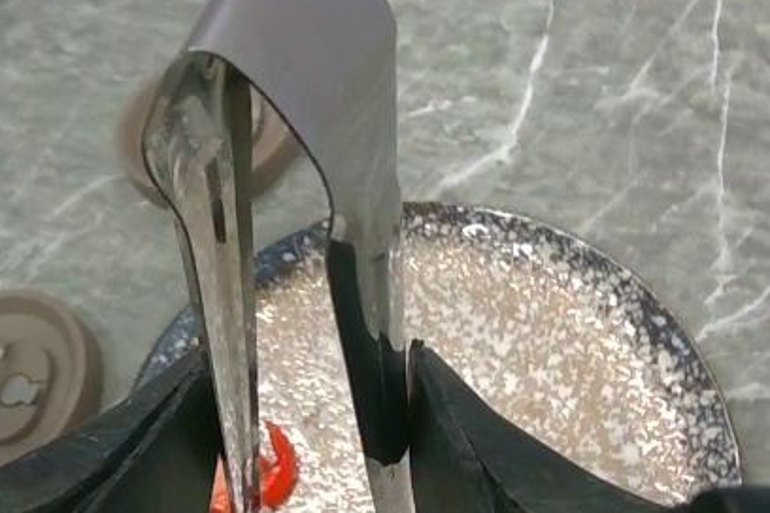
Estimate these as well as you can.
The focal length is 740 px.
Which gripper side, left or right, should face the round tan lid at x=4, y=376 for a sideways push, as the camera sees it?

Left.

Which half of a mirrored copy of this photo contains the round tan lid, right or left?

Right.

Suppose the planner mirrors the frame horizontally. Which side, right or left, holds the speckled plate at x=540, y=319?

Left.

